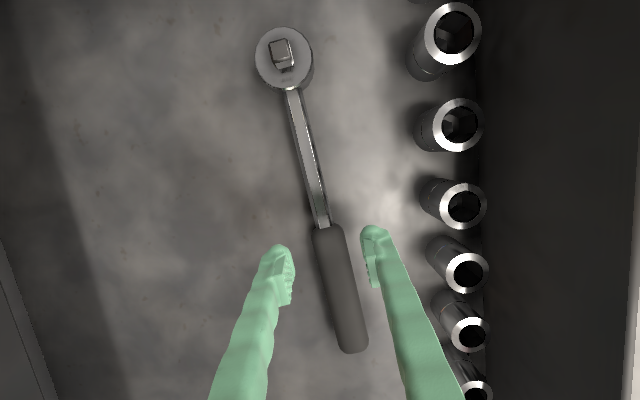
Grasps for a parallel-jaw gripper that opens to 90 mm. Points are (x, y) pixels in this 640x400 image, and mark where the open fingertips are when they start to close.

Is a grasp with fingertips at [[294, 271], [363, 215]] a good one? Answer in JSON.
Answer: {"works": true}

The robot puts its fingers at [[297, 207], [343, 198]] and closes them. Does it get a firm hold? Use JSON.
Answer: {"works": true}

